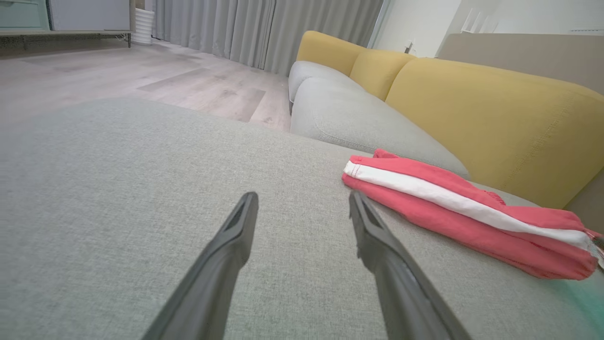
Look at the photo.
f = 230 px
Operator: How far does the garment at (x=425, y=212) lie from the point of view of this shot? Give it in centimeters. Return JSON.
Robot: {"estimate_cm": 26.2}
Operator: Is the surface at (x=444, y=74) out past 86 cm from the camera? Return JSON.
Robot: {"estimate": true}
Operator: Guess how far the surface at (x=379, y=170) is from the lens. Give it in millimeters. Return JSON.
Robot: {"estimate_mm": 298}
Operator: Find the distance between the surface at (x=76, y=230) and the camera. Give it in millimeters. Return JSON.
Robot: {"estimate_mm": 162}
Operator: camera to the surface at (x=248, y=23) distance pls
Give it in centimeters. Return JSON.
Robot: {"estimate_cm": 311.7}
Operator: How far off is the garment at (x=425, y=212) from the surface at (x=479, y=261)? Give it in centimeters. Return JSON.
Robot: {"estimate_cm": 8.0}
